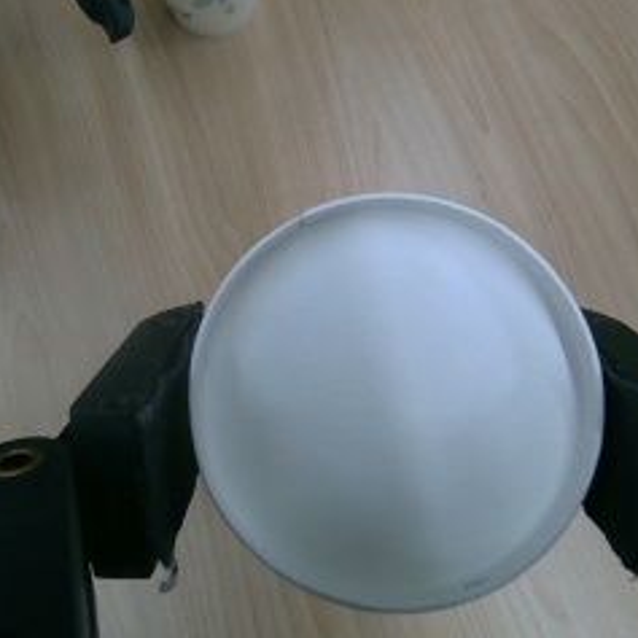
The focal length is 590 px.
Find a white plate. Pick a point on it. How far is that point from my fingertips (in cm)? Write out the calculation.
Where the fingertips would meet: at (373, 348), depth ≈ 11.2 cm
White plate: at (397, 378), depth ≈ 7.8 cm
Ahead = object depth − fingertip depth = 7.8 − 11.2 = -3.4 cm
Right of the fingertips ≈ 0.0 cm
Down from the fingertips ≈ 0.2 cm
Total distance = √(ahead² + right² + down²) = √((-3.4)² + 0.0² + 0.2²) = 3.4 cm
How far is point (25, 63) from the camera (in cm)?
36.3
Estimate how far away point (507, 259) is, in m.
0.080
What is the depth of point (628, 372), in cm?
7.5
